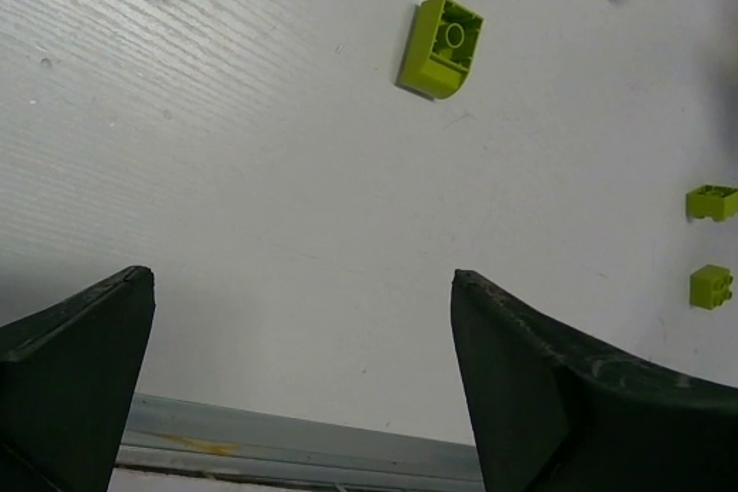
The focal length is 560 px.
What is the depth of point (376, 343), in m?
0.345
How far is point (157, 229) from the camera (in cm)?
26.6
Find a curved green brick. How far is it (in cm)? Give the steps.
Pixel: (710, 283)
Edge pixels: (711, 265), (711, 309)
Apparent span = 309 - 265 = 44 px
Actual span ≈ 4.2 cm
Distance = focal length · actual span / apparent span = 560 · 4.2 / 44 = 53.5 cm
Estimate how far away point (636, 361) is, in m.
0.084
